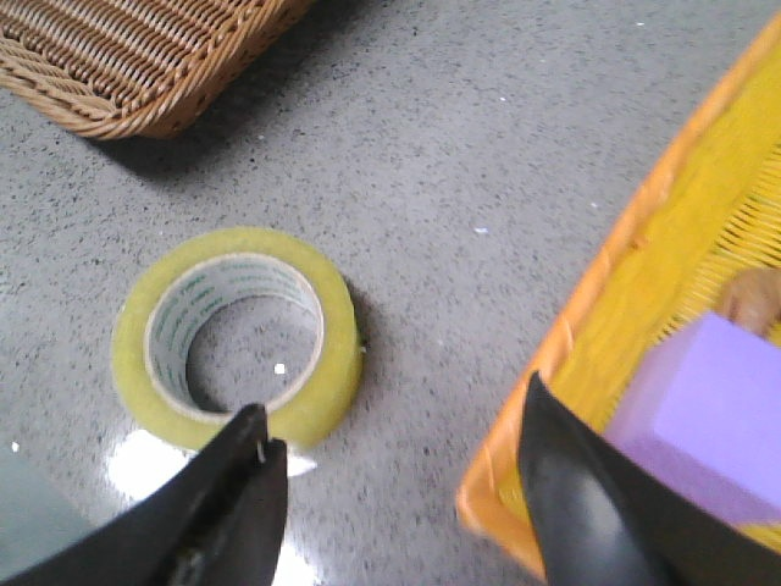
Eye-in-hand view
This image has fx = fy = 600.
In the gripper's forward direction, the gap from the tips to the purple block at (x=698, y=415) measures 98 millimetres.
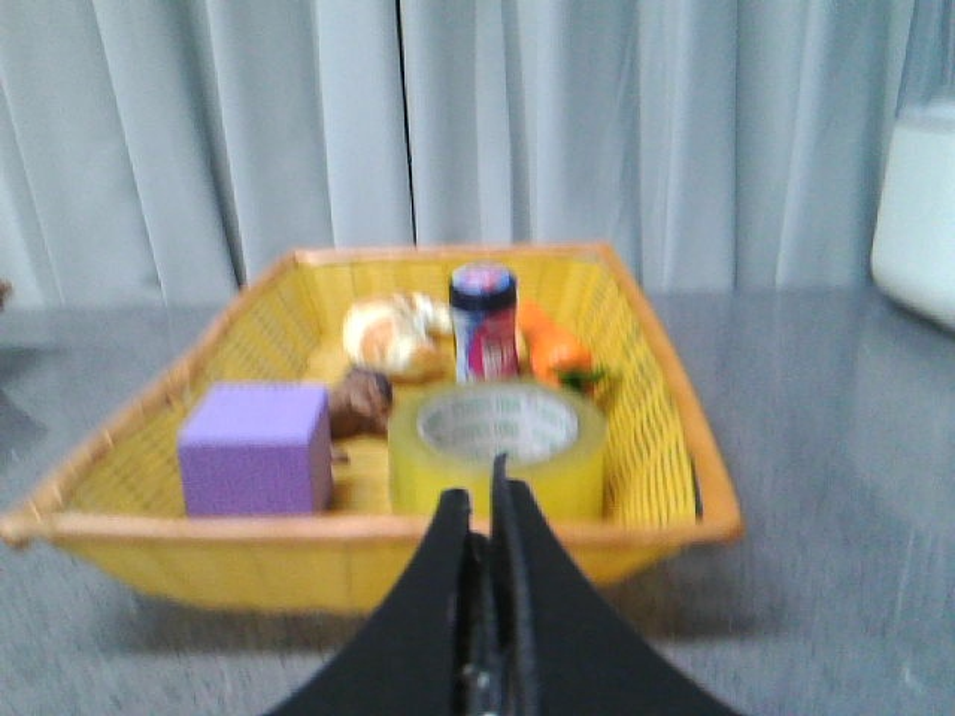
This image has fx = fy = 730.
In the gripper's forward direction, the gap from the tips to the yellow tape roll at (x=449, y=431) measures 265 millimetres.
